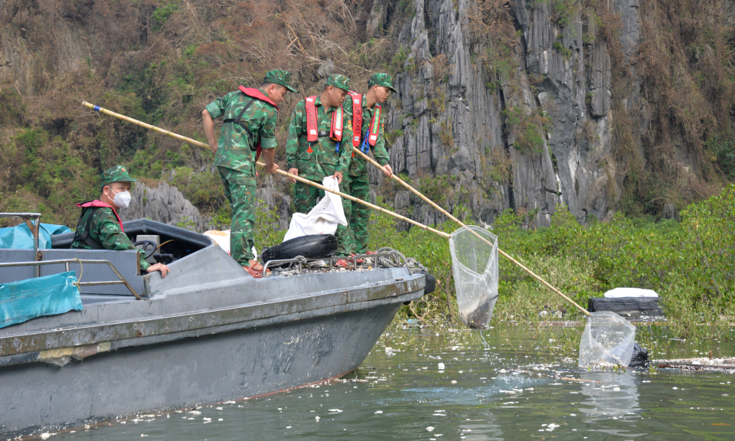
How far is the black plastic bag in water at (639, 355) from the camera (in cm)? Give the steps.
Endpoints: (636, 343), (636, 367)
Actual size ≈ 22.3 cm
Size in pixels = 367 - 343 = 24 px
Focal length ≈ 1360 px
Distance from the camera = focal length · actual size / size in pixels = 1360 · 22.3 / 24 = 1263.7 cm
